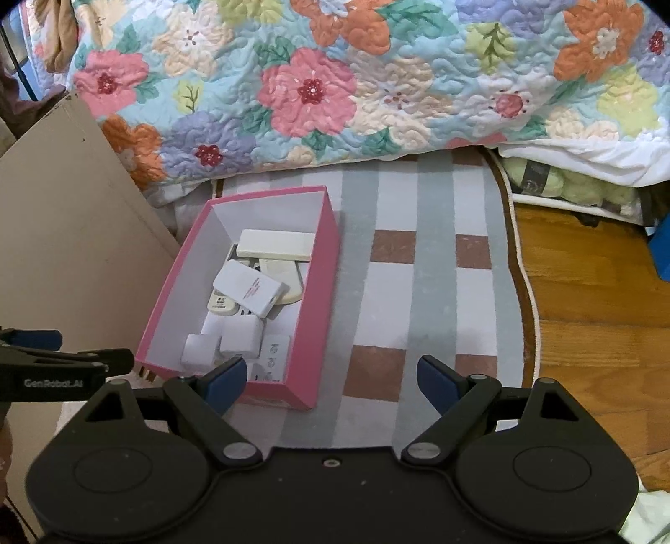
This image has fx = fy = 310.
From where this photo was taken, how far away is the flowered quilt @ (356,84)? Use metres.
Maybe 0.382 metres.
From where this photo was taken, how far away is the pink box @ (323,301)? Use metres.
Maybe 0.397 metres.
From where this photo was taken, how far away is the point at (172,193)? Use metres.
Maybe 0.494 metres.
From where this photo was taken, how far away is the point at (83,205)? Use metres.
Maybe 0.313 metres.
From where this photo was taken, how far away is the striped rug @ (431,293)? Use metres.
Maybe 0.419 metres.
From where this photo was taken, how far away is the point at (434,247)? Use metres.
Maybe 0.463 metres.
